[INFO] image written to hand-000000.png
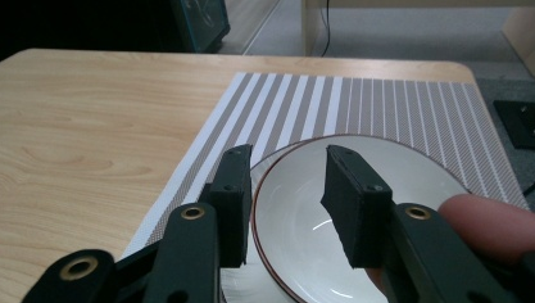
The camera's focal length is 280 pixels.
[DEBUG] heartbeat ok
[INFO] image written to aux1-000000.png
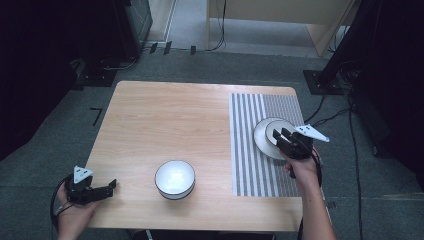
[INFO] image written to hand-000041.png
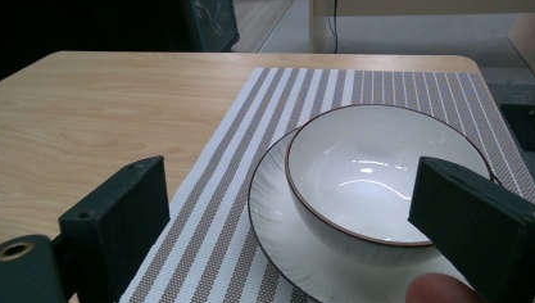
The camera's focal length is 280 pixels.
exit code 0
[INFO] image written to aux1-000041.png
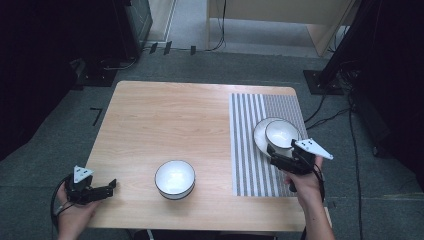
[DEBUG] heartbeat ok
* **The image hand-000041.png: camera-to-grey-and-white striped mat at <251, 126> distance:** 33 centimeters.
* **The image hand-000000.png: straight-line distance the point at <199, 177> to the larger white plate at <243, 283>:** 12 centimeters.
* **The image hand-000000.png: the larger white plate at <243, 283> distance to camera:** 18 centimeters.
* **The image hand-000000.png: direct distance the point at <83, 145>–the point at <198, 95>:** 15 centimeters.
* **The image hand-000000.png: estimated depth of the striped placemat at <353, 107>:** 33 centimeters.
